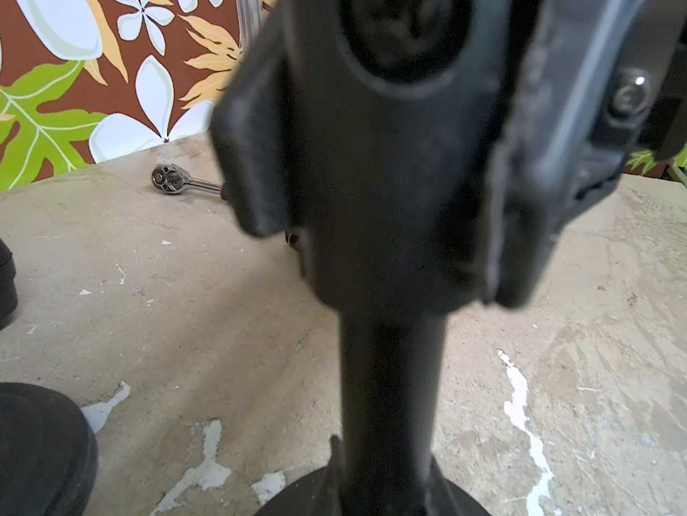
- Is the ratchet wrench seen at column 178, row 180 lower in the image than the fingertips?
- No.
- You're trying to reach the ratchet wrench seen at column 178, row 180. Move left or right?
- Left.
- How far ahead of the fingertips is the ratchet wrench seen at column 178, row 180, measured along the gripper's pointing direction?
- 12.6 in.
